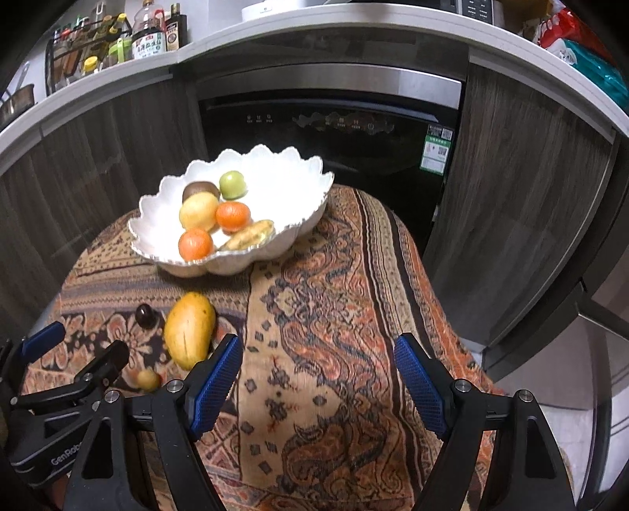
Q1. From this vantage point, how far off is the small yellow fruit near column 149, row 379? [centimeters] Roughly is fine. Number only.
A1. 17

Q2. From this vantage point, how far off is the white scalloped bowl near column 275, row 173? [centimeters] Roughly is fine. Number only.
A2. 38

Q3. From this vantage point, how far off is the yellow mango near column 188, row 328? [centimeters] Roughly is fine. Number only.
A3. 19

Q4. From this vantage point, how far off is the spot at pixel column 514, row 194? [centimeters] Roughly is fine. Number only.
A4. 31

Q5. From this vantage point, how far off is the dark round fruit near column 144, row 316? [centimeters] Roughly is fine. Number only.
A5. 21

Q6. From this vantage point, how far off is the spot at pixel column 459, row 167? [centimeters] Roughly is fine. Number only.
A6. 34

